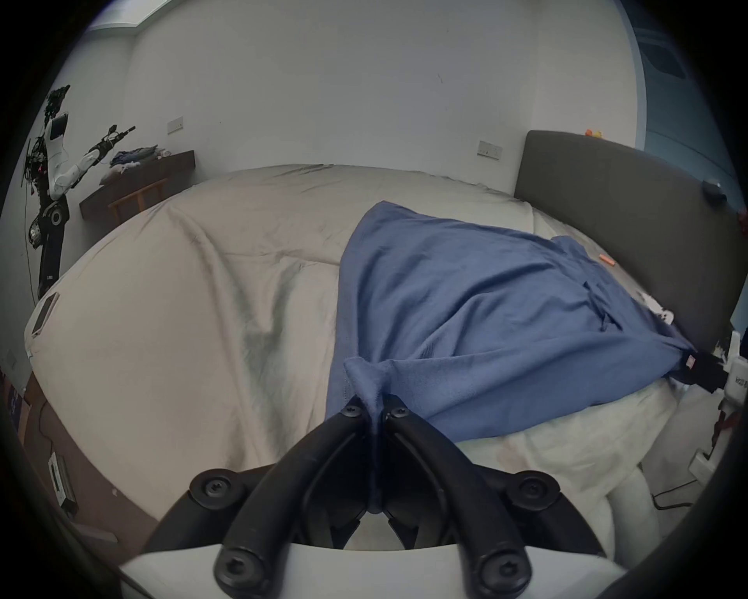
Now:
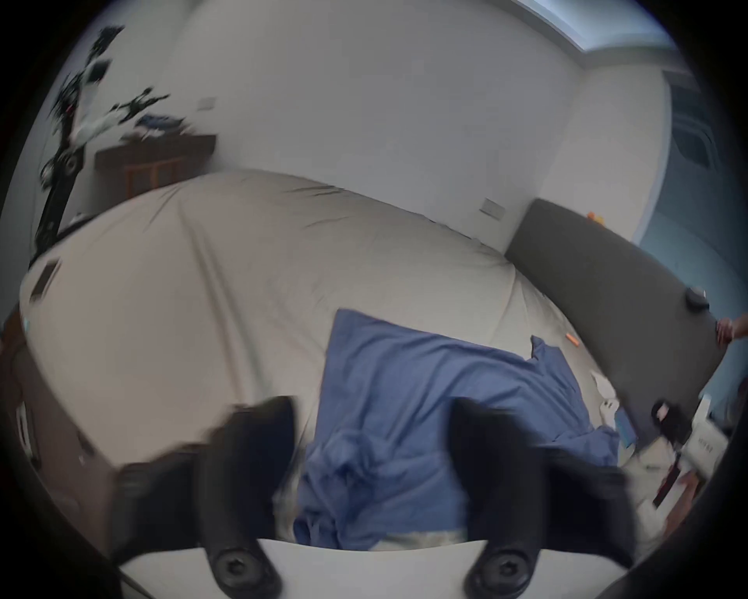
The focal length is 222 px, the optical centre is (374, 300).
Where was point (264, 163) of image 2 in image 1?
[248, 160]
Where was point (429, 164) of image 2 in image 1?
[414, 119]
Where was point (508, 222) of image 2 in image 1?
[508, 161]
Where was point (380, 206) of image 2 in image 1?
[375, 171]
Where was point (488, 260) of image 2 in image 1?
[499, 197]
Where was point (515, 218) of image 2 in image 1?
[514, 156]
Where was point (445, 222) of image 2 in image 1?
[445, 174]
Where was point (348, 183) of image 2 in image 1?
[336, 156]
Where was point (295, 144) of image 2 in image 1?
[274, 133]
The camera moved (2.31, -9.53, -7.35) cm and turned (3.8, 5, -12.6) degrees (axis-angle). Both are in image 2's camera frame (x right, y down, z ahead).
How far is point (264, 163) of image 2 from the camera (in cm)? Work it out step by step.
In image 1: (248, 160)
Lens distortion: too large to triangulate
Depth ≈ 116.0 cm
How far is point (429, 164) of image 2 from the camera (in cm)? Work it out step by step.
In image 1: (414, 119)
Lens distortion: too large to triangulate
Depth ≈ 116.8 cm
